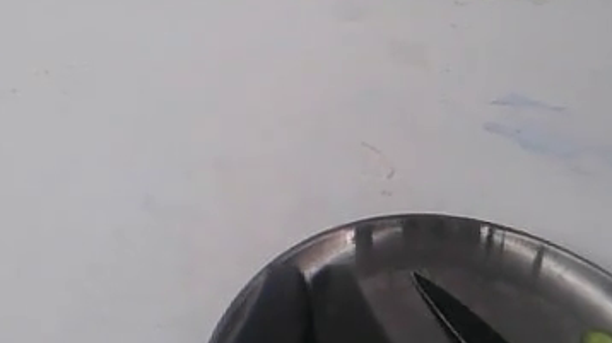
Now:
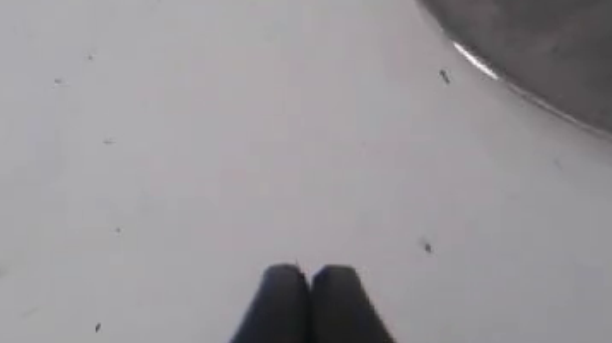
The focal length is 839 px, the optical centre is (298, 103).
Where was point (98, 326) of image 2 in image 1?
out of view
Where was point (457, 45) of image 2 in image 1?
out of view
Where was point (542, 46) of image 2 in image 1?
out of view
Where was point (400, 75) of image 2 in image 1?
out of view
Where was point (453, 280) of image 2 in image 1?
out of view
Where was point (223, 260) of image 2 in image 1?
out of view
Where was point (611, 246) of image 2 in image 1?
out of view
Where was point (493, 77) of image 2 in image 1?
out of view
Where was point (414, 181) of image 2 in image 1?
out of view
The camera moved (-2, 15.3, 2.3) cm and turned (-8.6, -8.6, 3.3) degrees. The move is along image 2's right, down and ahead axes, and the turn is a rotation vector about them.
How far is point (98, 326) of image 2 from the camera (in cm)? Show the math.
Match in image 1: out of view, so can't triangulate
Depth ≈ 23.6 cm
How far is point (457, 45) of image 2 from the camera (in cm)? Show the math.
Match in image 1: out of view, so can't triangulate
Depth ≈ 32.1 cm
